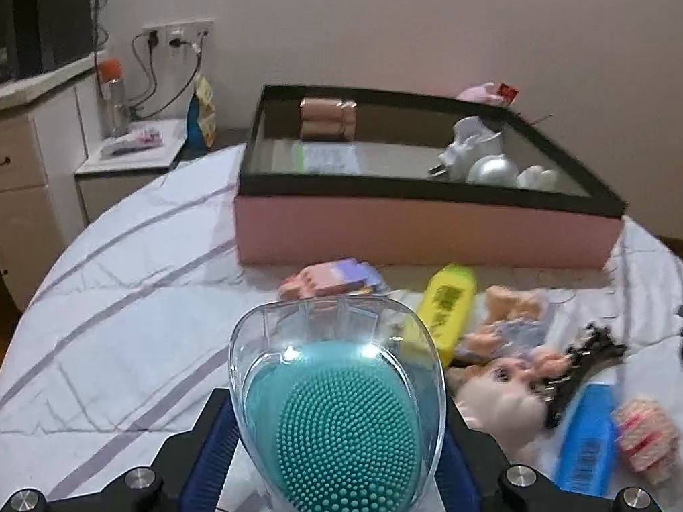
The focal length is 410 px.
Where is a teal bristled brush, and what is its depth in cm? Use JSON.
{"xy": [338, 439], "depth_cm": 8.5}
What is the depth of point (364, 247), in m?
0.25
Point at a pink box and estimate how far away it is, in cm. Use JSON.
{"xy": [422, 231], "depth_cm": 24.3}
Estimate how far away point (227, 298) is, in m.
0.22
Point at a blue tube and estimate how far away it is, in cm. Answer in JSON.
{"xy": [586, 439], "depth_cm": 14.7}
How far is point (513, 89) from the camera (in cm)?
124.5
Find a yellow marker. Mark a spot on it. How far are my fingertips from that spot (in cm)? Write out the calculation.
Where the fingertips would meet: pixel (324, 398), depth ≈ 13.1 cm
Yellow marker: pixel (445, 305), depth ≈ 19.0 cm
Ahead = object depth − fingertip depth = 19.0 − 13.1 = 5.9 cm
Right of the fingertips ≈ 5.7 cm
Down from the fingertips ≈ -2.8 cm
Total distance = √(ahead² + right² + down²) = √(5.9² + 5.7² + (-2.8)²) = 8.7 cm
